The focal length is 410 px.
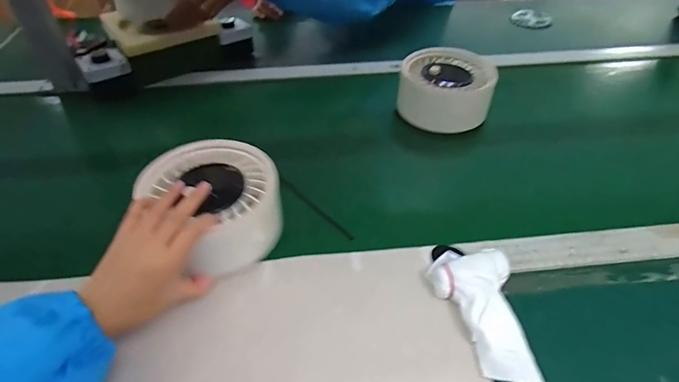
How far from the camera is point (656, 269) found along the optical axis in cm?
44.9

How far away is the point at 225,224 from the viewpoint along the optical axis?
38.4 centimetres

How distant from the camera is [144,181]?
426 mm

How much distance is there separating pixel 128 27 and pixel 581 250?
825 mm

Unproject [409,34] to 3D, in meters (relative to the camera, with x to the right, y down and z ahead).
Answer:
(0.179, -0.402, 1.058)

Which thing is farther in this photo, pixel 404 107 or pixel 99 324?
pixel 404 107

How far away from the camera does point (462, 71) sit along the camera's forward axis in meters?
0.631

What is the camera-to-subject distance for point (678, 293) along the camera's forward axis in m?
0.427

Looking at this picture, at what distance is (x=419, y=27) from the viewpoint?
1.059m

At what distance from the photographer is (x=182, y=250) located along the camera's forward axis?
362 mm

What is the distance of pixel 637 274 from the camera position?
1.457 ft

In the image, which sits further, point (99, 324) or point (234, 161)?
point (234, 161)

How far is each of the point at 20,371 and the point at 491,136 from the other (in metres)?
0.636

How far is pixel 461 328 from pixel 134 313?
0.292 meters

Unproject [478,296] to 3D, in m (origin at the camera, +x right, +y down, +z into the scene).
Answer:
(0.127, 0.096, 0.382)

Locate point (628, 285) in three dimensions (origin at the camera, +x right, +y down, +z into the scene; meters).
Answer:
(0.298, 0.097, 0.434)

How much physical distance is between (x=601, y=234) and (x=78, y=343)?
0.527 m

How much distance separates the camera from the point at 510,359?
35.4 cm

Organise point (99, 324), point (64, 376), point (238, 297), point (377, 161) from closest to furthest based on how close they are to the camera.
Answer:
point (64, 376) < point (99, 324) < point (238, 297) < point (377, 161)

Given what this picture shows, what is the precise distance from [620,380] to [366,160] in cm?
44.5

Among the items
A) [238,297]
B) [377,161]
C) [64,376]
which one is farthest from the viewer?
[377,161]

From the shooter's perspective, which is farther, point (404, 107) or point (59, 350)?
point (404, 107)

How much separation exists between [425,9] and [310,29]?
29.6cm
